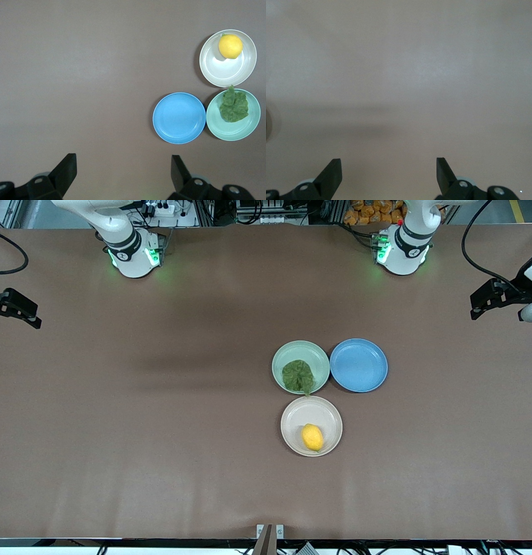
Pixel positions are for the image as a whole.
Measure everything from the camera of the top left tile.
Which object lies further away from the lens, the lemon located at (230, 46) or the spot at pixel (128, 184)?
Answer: the spot at pixel (128, 184)
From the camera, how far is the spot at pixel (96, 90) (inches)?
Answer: around 24.3 inches
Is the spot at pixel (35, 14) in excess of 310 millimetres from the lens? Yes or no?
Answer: yes
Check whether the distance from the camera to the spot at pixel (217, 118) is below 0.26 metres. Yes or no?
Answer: no
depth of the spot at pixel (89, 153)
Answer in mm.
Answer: around 659 millimetres
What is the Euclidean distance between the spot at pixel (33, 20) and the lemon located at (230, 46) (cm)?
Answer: around 69.6 centimetres
